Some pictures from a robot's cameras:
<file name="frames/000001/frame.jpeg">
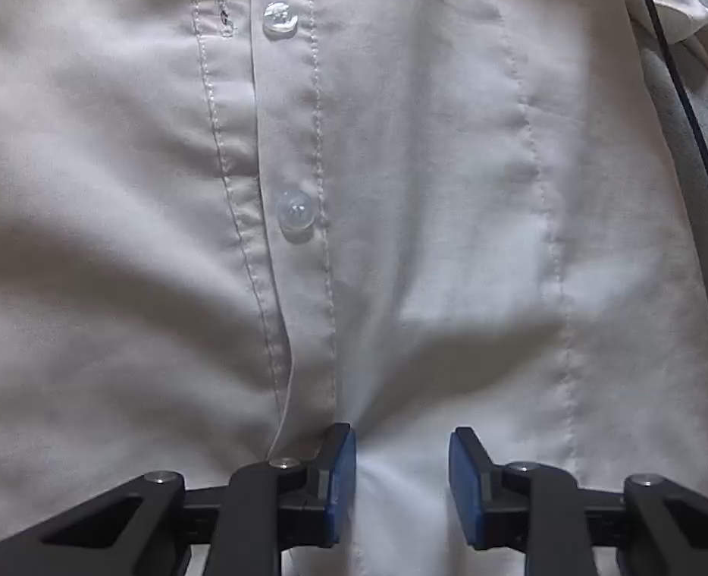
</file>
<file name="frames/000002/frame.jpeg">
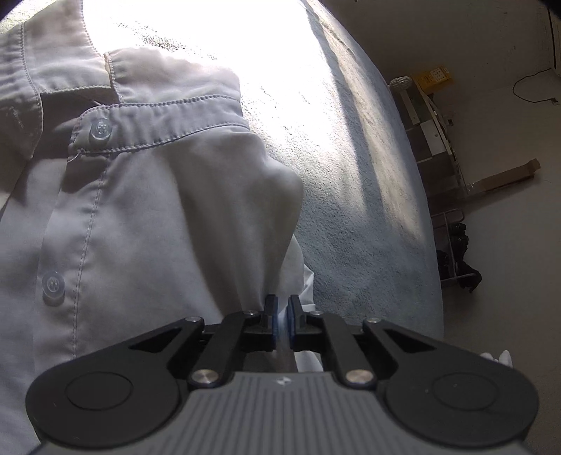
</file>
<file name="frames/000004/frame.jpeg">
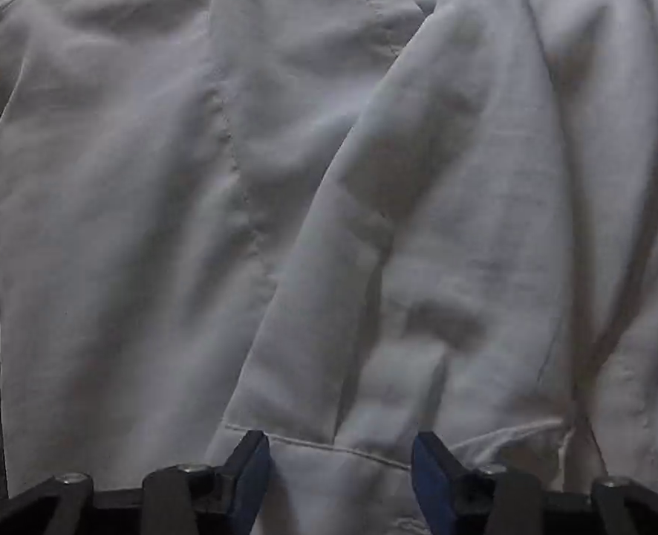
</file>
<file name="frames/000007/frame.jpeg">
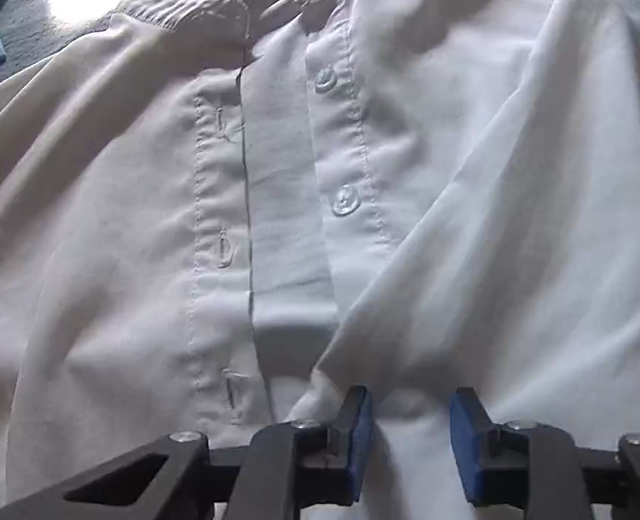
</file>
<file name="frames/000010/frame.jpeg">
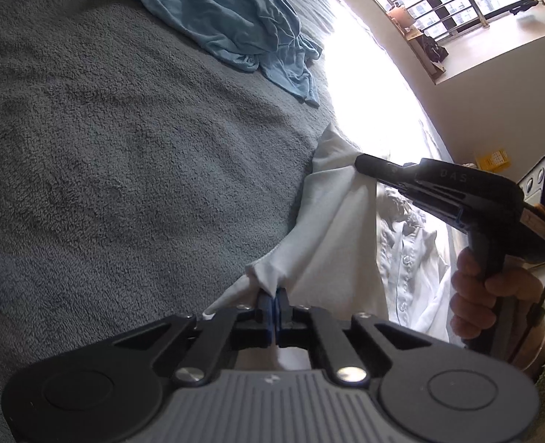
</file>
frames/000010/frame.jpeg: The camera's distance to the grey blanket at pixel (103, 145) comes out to 13.4 centimeters.
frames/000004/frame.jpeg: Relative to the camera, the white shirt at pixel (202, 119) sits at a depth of 21.9 centimeters.
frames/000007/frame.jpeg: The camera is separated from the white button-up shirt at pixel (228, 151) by 21.9 centimeters.
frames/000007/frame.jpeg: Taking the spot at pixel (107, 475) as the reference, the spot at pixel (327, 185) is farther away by 11.9 centimeters.
